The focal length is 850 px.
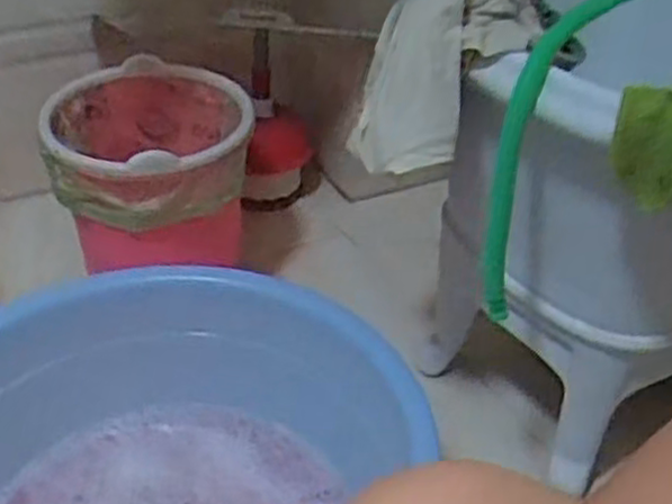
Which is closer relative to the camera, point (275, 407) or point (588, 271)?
point (588, 271)

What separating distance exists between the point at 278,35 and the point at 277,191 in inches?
12.32

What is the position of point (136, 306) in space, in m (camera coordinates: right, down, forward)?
(-0.217, 0.060, 0.941)

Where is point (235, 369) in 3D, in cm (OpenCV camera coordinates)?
(-11.1, 13.1, 95.4)

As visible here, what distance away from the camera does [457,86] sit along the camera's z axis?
2.575ft

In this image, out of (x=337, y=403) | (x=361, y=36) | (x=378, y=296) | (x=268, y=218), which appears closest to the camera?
(x=337, y=403)

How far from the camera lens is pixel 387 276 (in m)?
1.29

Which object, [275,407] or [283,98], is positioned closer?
[275,407]

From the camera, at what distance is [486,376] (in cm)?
106.2

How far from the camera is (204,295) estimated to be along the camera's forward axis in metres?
0.94

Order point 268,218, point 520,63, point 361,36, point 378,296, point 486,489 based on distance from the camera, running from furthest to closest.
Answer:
1. point 268,218
2. point 378,296
3. point 361,36
4. point 520,63
5. point 486,489

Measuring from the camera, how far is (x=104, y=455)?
93.9 centimetres

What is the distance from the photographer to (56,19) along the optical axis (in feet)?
4.11

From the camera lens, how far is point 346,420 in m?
0.90

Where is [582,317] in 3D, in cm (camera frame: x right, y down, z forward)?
(23.7, 6.3, 80.9)

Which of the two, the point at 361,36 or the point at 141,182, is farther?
the point at 361,36

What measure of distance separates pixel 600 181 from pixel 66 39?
2.889ft

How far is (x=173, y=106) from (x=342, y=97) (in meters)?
0.28

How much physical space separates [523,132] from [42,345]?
0.54 meters

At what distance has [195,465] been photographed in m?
0.94

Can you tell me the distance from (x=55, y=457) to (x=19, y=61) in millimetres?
638

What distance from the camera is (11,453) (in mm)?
904

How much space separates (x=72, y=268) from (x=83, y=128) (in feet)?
1.34
